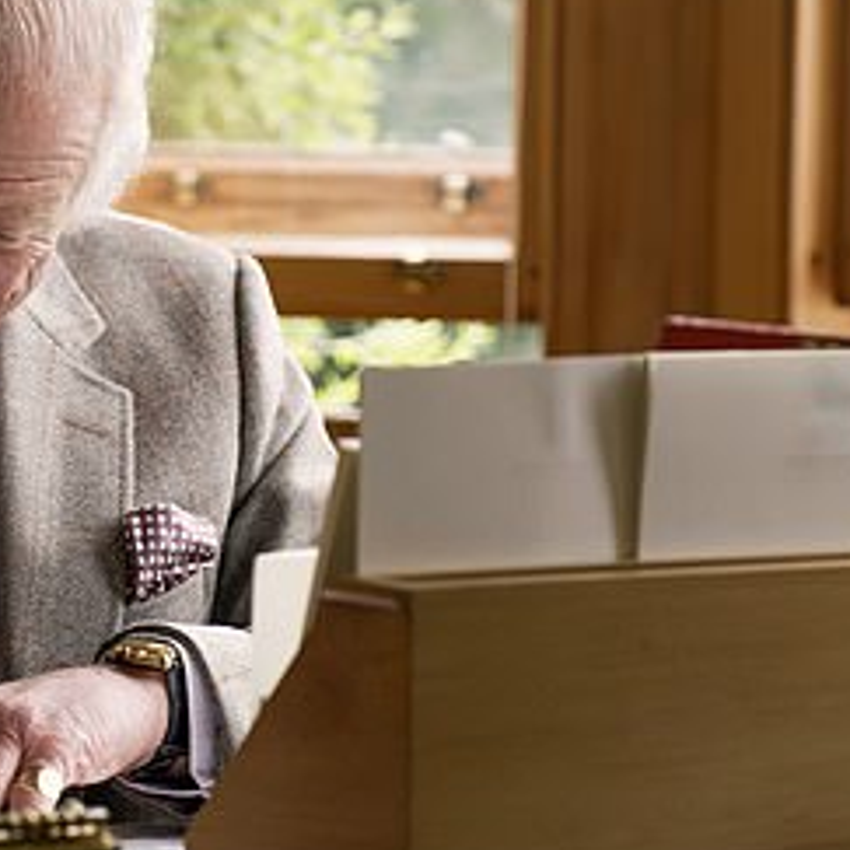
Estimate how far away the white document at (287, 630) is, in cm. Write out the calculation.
Endpoints: (288, 548), (266, 695)
True span ≈ 7.4 cm
Apparent span = √((288 − 266)² + (695 − 548)²) = 149 px
Focal length ≈ 3380 px
Depth = focal length × true span / apparent span = 3380 × 7.4 / 149 = 167.9 cm
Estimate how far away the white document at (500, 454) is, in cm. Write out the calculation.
Endpoints: (358, 466), (641, 466)
True span ≈ 13.1 cm
Apparent span = 641 − 358 = 283 px
Depth = focal length × true span / apparent span = 3380 × 13.1 / 283 = 156.5 cm
